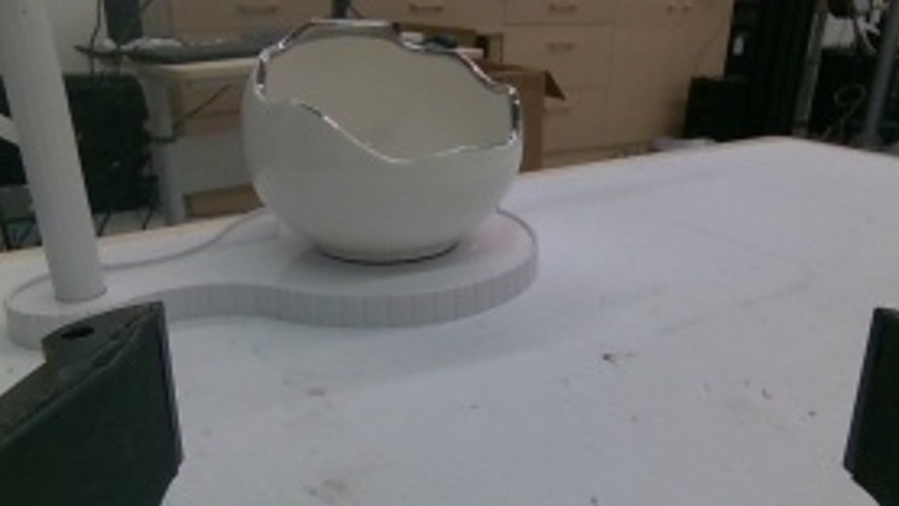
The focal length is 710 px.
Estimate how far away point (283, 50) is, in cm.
34.0
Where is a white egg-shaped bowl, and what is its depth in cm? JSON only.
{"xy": [381, 124], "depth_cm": 38.0}
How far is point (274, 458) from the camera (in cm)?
22.0
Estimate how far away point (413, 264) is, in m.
0.34
